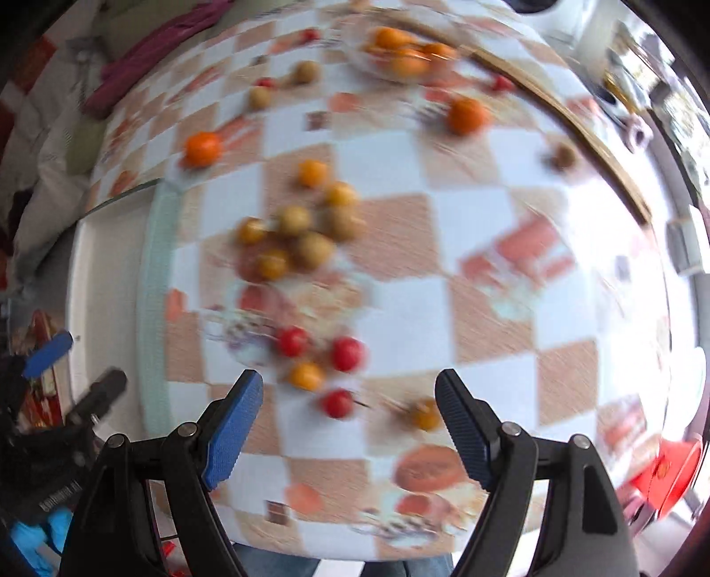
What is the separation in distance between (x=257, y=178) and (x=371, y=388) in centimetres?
19.7

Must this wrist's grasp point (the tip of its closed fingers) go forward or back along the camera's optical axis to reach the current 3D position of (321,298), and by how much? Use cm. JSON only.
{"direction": "forward", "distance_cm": 6.5}

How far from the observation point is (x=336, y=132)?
0.205m

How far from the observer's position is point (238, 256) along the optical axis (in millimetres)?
210

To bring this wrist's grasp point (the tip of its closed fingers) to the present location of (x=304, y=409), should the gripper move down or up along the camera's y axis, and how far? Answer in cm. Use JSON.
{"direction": "down", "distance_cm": 4.2}

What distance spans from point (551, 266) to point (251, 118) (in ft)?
1.017

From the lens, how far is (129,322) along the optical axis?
226mm

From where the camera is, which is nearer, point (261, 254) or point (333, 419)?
point (333, 419)

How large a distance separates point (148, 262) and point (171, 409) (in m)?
0.141

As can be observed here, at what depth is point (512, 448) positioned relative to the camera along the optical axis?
5.9 cm

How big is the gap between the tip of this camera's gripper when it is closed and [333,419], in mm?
75

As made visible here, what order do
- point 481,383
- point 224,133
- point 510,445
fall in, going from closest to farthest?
point 510,445
point 481,383
point 224,133

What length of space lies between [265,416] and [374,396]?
0.087m

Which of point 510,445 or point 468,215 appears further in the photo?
point 468,215

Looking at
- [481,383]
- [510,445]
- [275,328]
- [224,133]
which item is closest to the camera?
[510,445]

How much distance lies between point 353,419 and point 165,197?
255 mm

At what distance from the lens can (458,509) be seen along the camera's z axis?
0.510 ft

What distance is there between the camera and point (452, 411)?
0.090m

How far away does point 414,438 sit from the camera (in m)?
0.173

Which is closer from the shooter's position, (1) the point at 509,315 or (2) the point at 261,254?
(1) the point at 509,315

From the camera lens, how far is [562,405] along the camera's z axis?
0.153 metres

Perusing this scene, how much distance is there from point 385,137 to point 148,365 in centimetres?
28.5

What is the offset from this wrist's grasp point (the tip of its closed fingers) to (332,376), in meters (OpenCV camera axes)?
(-0.012, 0.016, 0.059)

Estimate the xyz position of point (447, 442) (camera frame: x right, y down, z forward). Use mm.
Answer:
(71, 100, 169)

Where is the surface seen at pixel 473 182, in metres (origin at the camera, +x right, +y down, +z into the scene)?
(0.097, -0.094, 0.182)

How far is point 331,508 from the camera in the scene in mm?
174

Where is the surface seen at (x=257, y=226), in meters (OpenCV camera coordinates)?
(-0.069, -0.057, 0.192)
